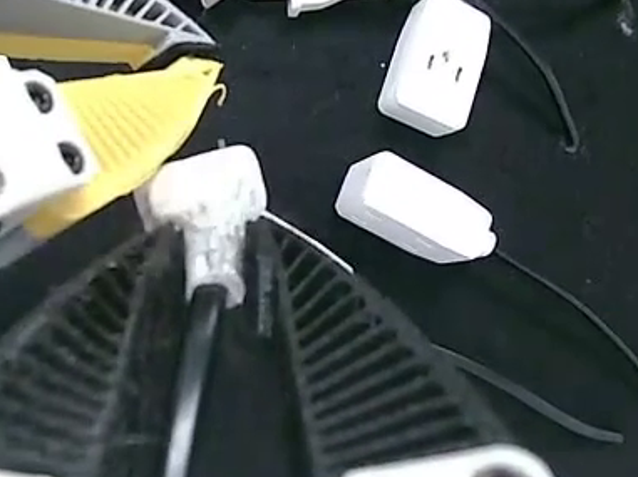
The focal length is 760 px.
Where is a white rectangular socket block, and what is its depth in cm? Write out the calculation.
Position in the image: (439, 56)
Endpoints: (395, 50), (480, 77)
Apparent size = √((480 − 395)² + (77 − 50)²) = 89 px
True size ≈ 3.3 cm
Depth = focal length × true size ÷ apparent size = 760 × 3.3 ÷ 89 = 28.2 cm
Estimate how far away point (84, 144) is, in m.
0.129
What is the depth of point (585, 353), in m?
0.300
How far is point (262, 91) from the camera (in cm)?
27.9
